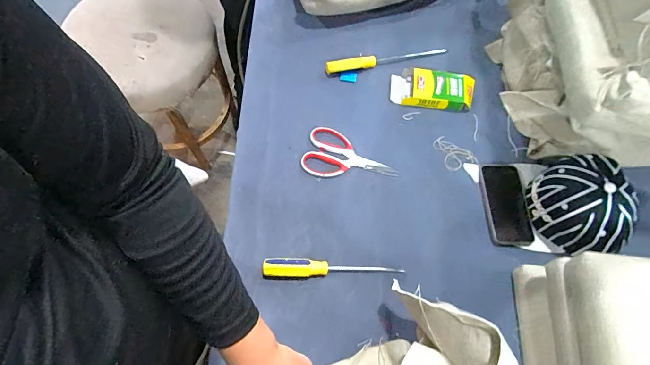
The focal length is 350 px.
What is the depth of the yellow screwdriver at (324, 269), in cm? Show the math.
Edge pixels: (262, 269), (404, 270)
Real size parallel to the image plane ~ 24.9 cm
Size in pixels = sqrt((404 - 262)**2 + (270 - 269)**2) = 142 px
Distance from the camera = focal length * real size / size in pixels = 350 * 24.9 / 142 = 61.4 cm
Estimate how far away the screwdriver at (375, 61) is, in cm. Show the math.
Edge pixels: (324, 68), (446, 49)
Real size parallel to the image plane ~ 28.0 cm
Size in pixels = sqrt((446 - 324)**2 + (68 - 49)**2) = 123 px
Distance from the camera = focal length * real size / size in pixels = 350 * 28.0 / 123 = 79.7 cm
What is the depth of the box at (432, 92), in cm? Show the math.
Edge pixels: (389, 83), (474, 94)
Real size parallel to the image plane ~ 18.6 cm
Size in pixels = sqrt((474 - 389)**2 + (94 - 83)**2) = 86 px
Distance from the camera = focal length * real size / size in pixels = 350 * 18.6 / 86 = 75.7 cm
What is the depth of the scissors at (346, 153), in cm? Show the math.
Edge pixels: (303, 169), (395, 169)
Real size parallel to the image plane ~ 18.7 cm
Size in pixels = 395 - 303 = 92 px
Distance from the camera = focal length * real size / size in pixels = 350 * 18.7 / 92 = 71.1 cm
